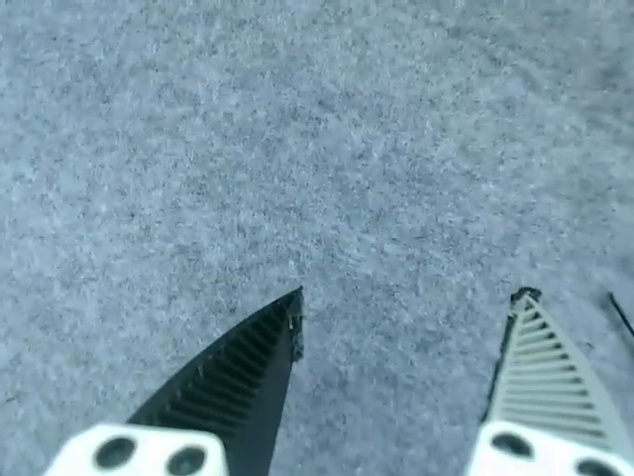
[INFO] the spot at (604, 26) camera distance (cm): 15.0
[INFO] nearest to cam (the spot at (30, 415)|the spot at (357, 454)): spot at (357, 454)
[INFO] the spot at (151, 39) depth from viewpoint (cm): 19.9
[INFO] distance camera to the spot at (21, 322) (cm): 19.9
